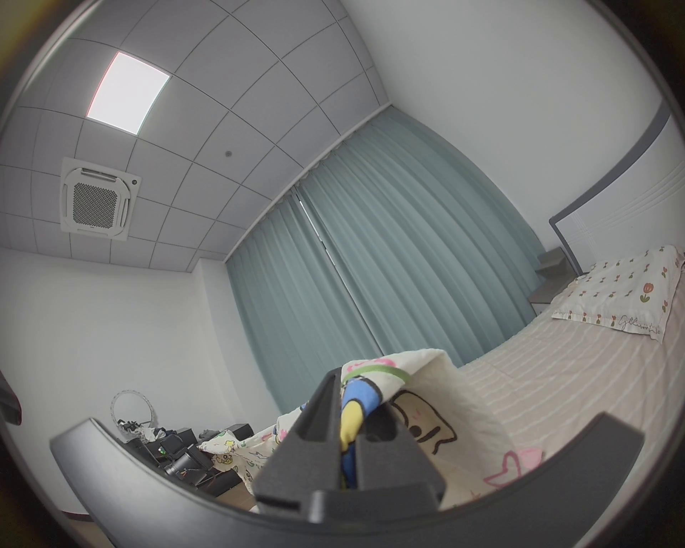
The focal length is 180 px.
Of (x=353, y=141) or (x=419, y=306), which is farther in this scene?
(x=353, y=141)

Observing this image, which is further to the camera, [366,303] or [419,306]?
[366,303]

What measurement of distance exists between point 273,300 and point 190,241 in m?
1.451

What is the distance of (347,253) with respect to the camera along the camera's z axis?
5.806 feet

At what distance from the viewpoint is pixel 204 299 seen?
7.217ft

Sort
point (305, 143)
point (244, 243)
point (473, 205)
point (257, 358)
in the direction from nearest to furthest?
point (473, 205) → point (305, 143) → point (257, 358) → point (244, 243)

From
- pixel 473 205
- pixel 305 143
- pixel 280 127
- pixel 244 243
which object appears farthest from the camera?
pixel 244 243

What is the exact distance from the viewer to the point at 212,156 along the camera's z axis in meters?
1.379

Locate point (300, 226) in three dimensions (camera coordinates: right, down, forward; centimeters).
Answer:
(-48.2, -55.8, 207.9)

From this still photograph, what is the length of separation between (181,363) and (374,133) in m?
3.606

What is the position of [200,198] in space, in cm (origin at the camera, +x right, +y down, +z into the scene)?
(-158.5, -85.2, 166.9)

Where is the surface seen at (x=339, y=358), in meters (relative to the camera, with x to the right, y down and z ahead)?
(-0.018, 0.820, 1.705)

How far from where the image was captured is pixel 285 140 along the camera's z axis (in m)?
1.643

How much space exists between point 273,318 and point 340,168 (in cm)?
193.0

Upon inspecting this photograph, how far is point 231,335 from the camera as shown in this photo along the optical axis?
2182 millimetres

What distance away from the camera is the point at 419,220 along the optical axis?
4.884 ft

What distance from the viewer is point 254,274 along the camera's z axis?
7.882 feet

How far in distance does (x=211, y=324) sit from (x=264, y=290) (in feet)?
2.865

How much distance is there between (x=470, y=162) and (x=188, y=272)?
3.983 meters

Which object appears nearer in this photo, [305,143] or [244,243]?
[305,143]

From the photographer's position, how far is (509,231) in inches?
45.30

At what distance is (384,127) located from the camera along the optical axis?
1707mm

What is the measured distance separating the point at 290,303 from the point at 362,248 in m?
1.017
